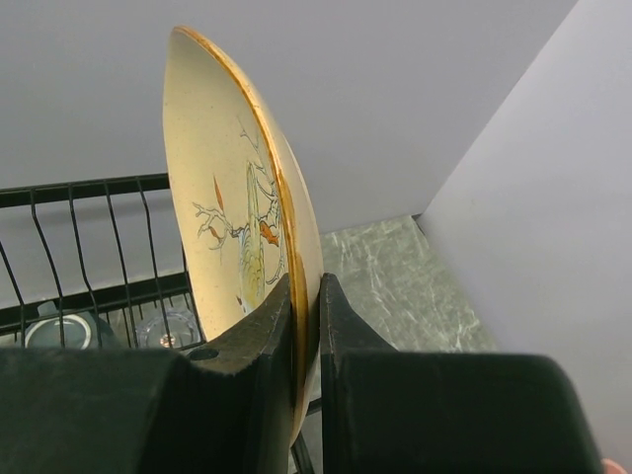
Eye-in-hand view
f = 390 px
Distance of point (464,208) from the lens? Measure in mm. roughly 638 millimetres
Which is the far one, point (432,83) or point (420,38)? point (432,83)
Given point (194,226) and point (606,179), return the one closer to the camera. point (194,226)
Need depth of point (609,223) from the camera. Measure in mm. roughly 450 millimetres
